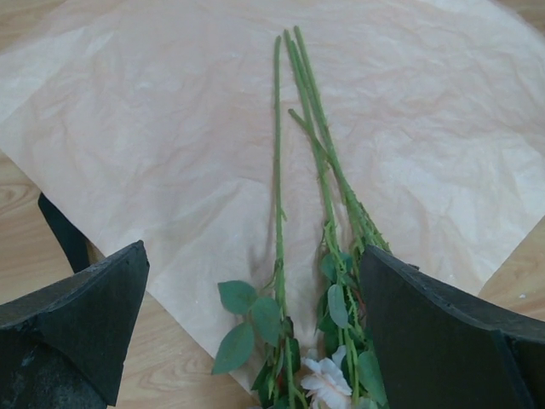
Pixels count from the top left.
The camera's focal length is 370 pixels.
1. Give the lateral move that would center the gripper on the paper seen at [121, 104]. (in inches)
5.4 in to the left
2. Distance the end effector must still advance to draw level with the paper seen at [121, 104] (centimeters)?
about 23.5 cm
